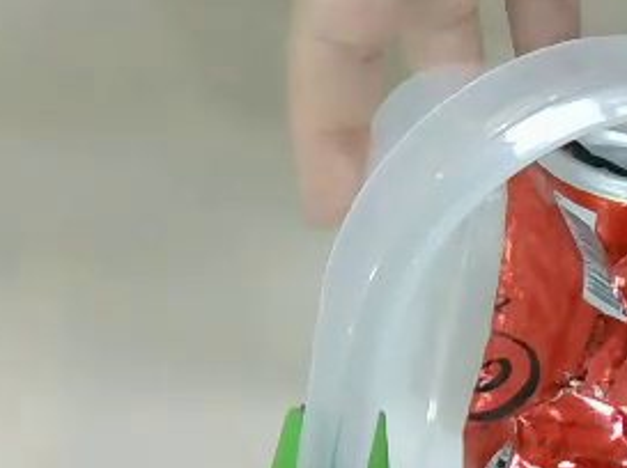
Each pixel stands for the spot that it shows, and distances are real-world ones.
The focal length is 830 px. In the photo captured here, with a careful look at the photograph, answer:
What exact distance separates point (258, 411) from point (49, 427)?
9.3 cm

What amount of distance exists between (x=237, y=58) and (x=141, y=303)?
0.106 meters

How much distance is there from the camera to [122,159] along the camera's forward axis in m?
0.303

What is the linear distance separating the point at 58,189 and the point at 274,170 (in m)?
0.082

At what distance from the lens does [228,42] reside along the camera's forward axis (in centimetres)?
29.1

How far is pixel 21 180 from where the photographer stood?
301 mm

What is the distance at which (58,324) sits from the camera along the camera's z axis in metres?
0.328

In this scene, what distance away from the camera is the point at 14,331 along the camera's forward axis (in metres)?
0.326

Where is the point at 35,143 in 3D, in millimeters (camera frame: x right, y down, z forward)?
(-103, -34, 296)

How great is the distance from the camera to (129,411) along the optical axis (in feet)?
1.146

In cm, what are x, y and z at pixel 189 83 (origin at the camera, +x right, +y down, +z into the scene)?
(-4.4, -5.4, 29.5)

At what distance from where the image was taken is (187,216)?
0.316 m

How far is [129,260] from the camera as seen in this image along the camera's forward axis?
1.050 feet

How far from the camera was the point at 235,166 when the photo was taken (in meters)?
0.310

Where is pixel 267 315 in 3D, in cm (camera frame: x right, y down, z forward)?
(-1.9, 3.3, 33.8)

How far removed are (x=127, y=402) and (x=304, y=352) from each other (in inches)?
3.13
